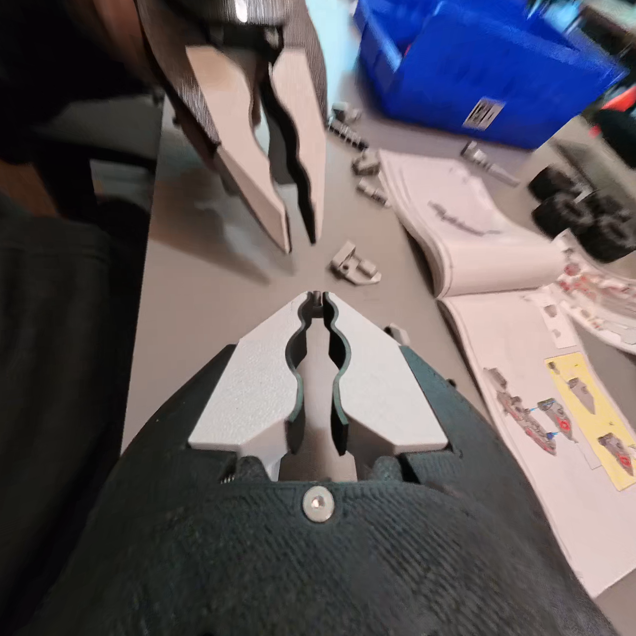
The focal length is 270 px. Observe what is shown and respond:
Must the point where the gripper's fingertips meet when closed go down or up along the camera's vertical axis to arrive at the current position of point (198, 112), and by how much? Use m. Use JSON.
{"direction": "up", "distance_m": 0.084}

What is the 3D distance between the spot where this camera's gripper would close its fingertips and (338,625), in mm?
129

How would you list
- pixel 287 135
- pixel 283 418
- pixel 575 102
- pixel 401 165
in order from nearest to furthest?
pixel 283 418
pixel 287 135
pixel 401 165
pixel 575 102

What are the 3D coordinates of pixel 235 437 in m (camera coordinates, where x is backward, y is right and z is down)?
(-0.065, -0.020, 0.029)

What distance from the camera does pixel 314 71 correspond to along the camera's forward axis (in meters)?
0.154

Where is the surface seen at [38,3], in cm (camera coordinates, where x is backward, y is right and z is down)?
(-16.2, -17.0, -19.1)

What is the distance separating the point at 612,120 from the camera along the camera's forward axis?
1497 mm

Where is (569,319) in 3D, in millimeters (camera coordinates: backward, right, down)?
(-257, 243, 1)

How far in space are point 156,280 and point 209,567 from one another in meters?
0.168

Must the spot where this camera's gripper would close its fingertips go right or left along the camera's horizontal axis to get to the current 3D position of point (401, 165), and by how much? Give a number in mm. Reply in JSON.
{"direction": "right", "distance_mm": 95}

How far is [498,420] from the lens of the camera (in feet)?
0.610

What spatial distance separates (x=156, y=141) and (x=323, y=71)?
20.5 cm

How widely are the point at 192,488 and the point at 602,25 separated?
2.558 meters

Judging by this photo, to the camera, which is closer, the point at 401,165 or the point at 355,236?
the point at 355,236

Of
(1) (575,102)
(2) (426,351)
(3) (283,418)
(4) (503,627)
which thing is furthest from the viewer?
(1) (575,102)

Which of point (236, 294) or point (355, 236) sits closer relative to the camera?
point (236, 294)

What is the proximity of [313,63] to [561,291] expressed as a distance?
30.6 cm

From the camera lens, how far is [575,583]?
0.044 meters

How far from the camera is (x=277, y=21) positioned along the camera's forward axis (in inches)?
5.47

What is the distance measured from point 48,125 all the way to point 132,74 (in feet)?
0.382

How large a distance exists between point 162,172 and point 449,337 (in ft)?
0.864

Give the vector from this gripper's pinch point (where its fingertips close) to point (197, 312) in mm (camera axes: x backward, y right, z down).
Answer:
(-17, -76, 11)

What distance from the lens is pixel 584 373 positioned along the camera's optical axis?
22.7 centimetres

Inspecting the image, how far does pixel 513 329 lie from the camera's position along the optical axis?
225 mm

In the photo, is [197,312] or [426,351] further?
[426,351]

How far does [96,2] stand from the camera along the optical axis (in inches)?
5.63

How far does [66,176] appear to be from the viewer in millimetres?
294
